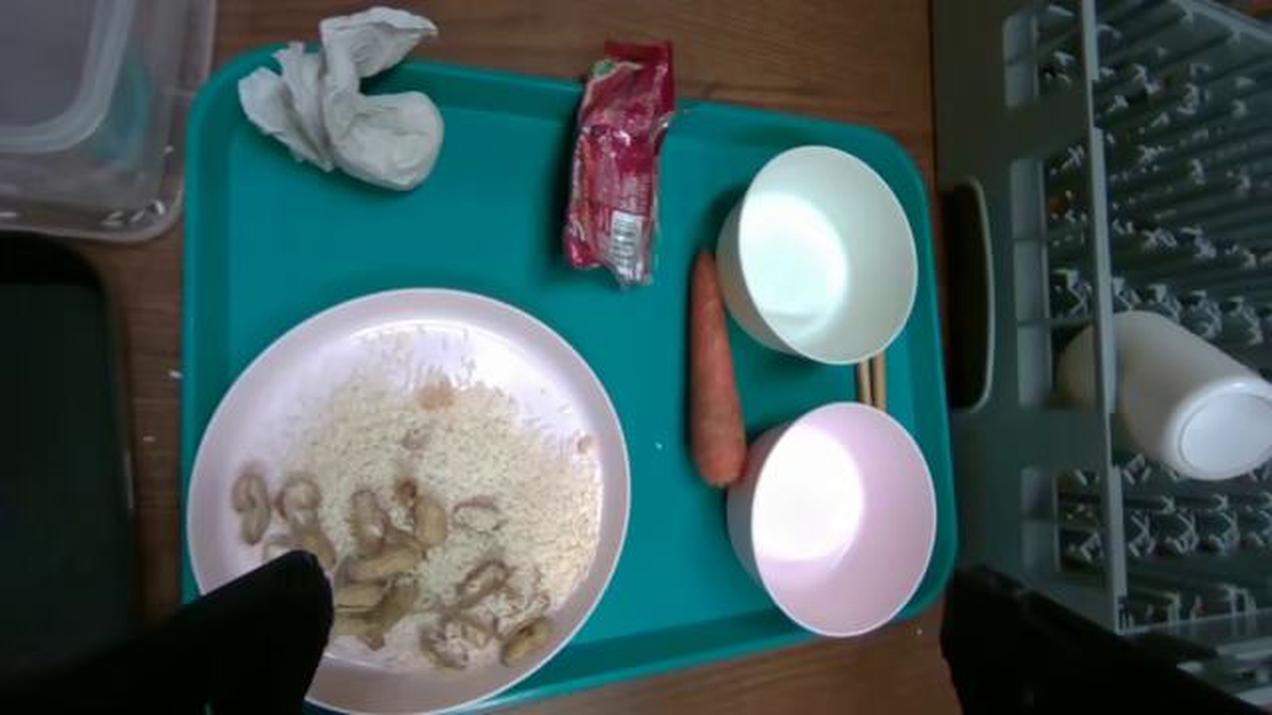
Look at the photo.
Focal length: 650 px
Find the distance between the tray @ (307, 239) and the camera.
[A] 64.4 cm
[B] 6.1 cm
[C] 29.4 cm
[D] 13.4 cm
C

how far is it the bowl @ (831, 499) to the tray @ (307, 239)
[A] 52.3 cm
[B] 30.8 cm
B

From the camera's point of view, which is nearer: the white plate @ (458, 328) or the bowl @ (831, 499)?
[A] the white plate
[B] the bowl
A

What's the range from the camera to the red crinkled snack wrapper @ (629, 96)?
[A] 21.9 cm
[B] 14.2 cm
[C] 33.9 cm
C

